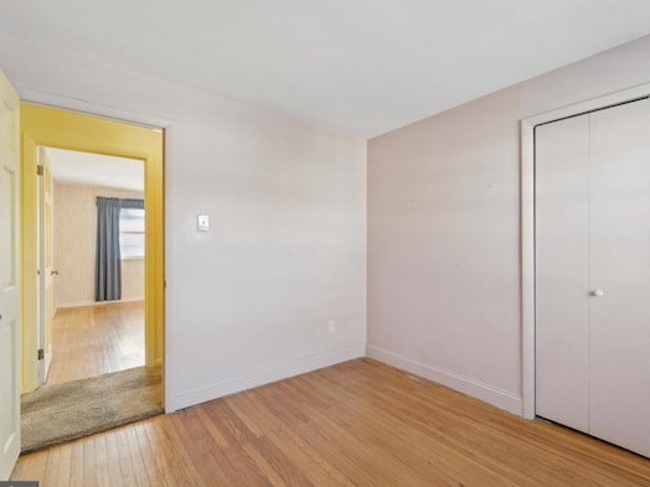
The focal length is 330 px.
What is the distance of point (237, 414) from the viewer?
2487mm

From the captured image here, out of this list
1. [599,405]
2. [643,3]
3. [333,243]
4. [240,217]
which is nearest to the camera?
[643,3]

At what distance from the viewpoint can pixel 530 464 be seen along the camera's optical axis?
1.80 metres

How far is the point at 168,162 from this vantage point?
8.30 ft

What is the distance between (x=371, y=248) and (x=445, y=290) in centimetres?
103

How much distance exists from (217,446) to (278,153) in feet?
7.52

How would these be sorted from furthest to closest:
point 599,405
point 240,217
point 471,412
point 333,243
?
point 333,243
point 240,217
point 471,412
point 599,405

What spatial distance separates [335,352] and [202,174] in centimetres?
213

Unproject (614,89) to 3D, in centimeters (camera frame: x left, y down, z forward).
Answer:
(-175, -93, 189)

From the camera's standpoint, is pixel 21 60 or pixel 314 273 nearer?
pixel 21 60

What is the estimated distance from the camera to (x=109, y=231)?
23.7 feet

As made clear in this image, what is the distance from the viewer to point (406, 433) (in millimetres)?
2169

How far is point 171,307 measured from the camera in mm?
2541

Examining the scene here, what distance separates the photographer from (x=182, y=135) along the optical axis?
258 cm

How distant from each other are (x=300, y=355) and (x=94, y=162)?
4.23 meters

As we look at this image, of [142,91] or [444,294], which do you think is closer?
[142,91]

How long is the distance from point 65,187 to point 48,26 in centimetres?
612

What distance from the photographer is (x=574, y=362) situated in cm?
208

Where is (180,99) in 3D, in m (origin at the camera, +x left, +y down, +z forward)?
(1.06, -1.06, 2.57)

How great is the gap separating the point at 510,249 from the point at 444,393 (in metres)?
1.30

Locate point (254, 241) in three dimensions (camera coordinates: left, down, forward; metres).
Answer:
(0.59, -0.02, 2.93)

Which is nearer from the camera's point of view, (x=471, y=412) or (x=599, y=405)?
(x=599, y=405)

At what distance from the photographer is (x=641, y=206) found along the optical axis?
1.80 meters
